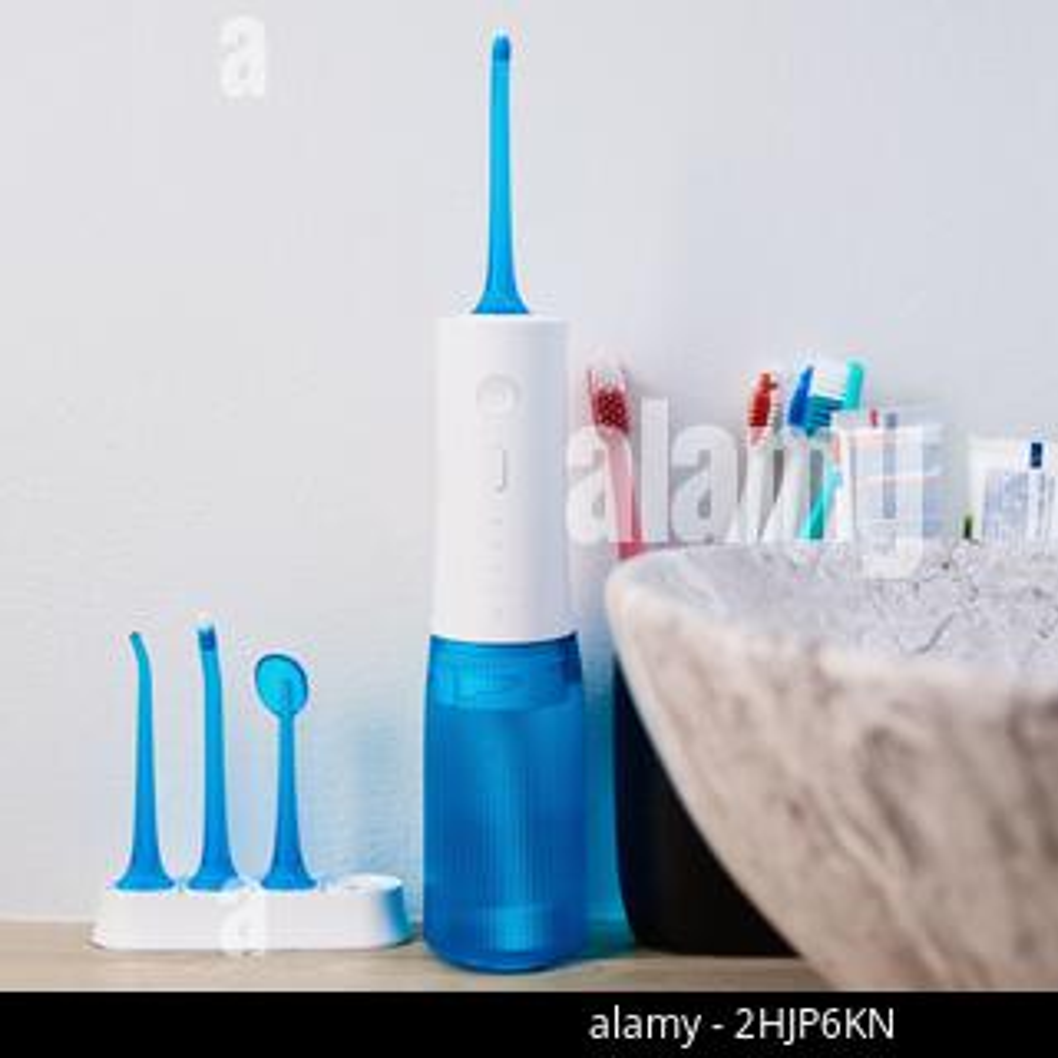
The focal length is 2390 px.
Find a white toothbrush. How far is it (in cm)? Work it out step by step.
Location: (758, 461)
Edges: (745, 540), (772, 371)
Span in the image = √((772 - 745)² + (540 - 371)²) = 171 px
True span ≈ 5.8 cm
Distance = focal length × true span / span in the image = 2390 × 5.8 / 171 = 81.1 cm
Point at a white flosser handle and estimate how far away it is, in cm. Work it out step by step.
Location: (500, 481)
Edges: (500, 315), (500, 643)
Span in the image = 643 - 315 = 328 px
True span ≈ 10.3 cm
Distance = focal length × true span / span in the image = 2390 × 10.3 / 328 = 75.1 cm
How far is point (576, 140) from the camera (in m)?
0.83
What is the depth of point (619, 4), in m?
0.83
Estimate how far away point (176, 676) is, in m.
0.84
